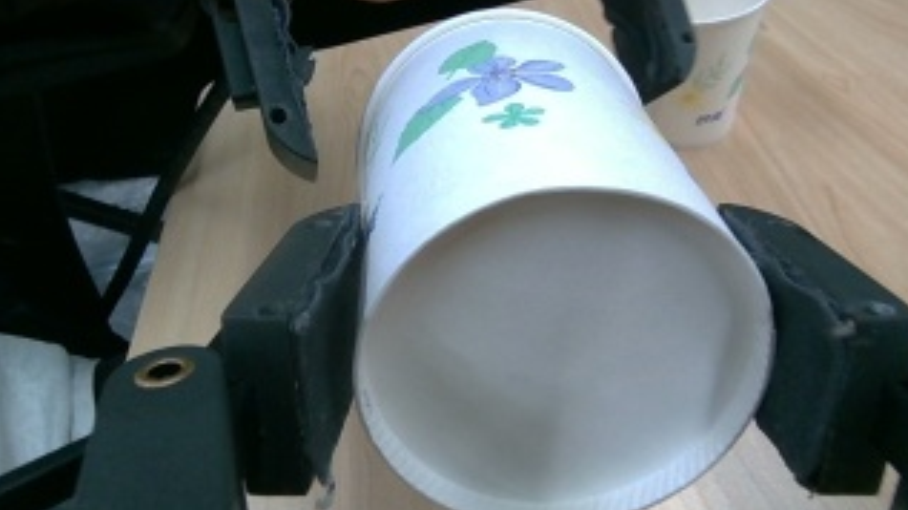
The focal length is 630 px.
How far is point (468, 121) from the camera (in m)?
0.085
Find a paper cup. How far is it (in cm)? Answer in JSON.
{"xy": [562, 353], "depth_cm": 7.8}
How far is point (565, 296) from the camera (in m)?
0.075
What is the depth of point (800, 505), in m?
0.204
